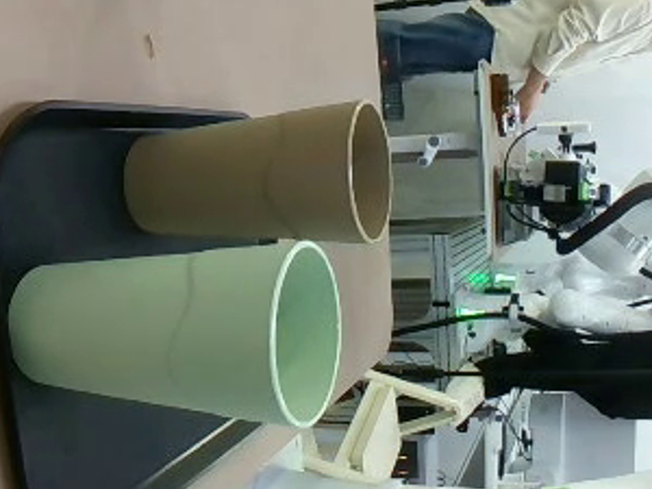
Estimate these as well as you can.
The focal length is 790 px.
Estimate the camera's range to the surface at [368, 209]. Roughly is fine. Use a full sentence. Answer: The photo places the surface at [368, 209] at a depth of 19 in.
Does the gap between the lens and the surface at [177, 133] exceed 7 in? Answer: yes
the surface at [92, 416] vs the surface at [516, 40], which is further away
Use a full sentence. Answer: Ranking the surface at [92, 416] and the surface at [516, 40] by depth, the farther comes out as the surface at [516, 40].
Which has the larger distance to the camera, the surface at [201, 320] or the surface at [422, 253]? Use a full sentence. Answer: Looking at the surface at [201, 320] and the surface at [422, 253], the one further back is the surface at [422, 253].
